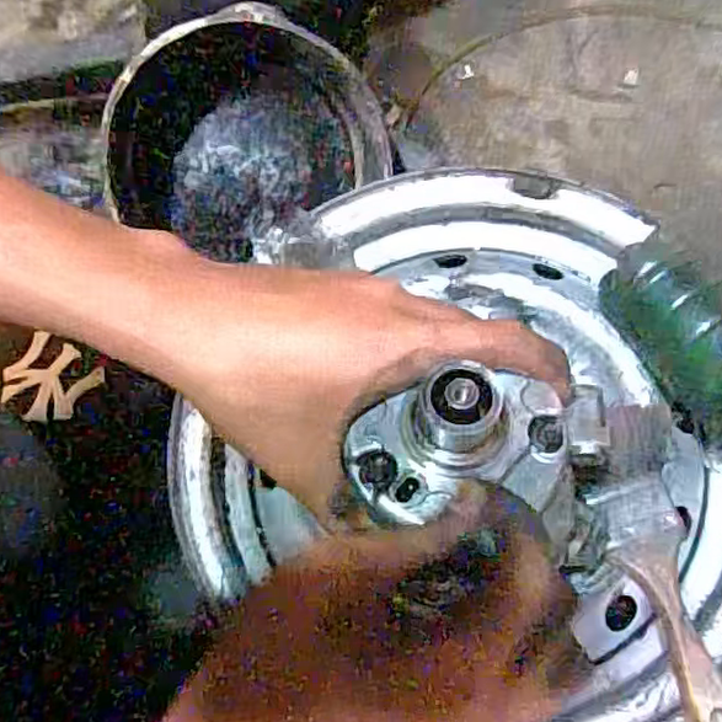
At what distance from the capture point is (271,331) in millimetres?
290

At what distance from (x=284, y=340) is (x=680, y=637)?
0.849 ft

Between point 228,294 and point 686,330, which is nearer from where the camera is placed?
point 228,294

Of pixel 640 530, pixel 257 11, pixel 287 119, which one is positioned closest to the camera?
pixel 640 530

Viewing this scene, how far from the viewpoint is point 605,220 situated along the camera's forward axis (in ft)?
1.63

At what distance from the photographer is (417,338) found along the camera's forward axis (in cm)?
29.2

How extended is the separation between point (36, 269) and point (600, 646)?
347 millimetres

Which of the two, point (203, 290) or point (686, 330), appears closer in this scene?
point (203, 290)

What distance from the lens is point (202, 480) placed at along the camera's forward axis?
45.1 centimetres

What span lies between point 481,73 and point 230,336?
0.54m

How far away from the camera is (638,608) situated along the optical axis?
0.42 m

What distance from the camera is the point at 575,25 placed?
2.428 feet

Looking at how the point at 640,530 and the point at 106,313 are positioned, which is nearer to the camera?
the point at 106,313

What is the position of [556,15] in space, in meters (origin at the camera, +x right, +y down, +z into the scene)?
(0.193, -0.338, 0.743)

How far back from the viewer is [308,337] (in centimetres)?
29.1

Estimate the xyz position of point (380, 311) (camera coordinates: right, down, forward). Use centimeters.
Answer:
(0.8, -1.9, 30.1)

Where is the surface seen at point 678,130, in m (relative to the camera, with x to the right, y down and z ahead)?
(0.292, -0.211, 0.681)

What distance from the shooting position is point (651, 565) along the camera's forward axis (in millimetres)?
388

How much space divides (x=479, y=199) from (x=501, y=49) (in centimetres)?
29.5

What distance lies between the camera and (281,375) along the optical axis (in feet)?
0.95

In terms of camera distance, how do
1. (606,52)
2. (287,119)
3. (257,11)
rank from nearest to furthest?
(257,11)
(287,119)
(606,52)

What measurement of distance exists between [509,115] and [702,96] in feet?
0.59

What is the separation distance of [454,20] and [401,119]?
5.11 inches
